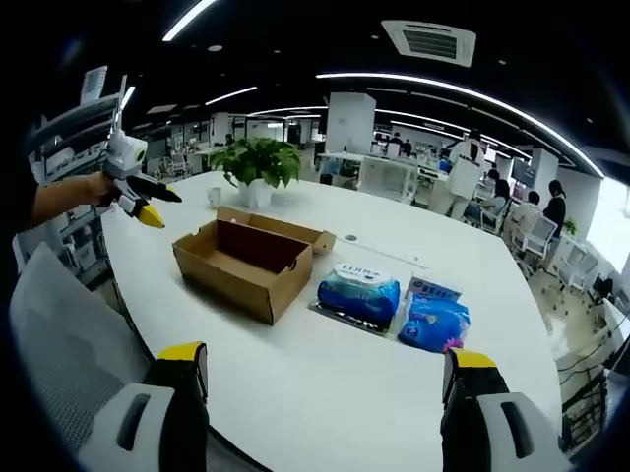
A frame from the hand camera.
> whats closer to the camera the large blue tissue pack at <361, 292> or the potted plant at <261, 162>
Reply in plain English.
The large blue tissue pack, by the look of it.
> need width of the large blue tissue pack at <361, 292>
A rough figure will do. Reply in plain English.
My estimate is 9 centimeters.
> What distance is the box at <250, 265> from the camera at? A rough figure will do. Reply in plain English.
About 48 centimeters.
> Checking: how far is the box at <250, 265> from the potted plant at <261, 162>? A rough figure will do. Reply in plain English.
They're about 44 centimeters apart.
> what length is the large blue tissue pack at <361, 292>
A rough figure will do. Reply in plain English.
around 14 centimeters
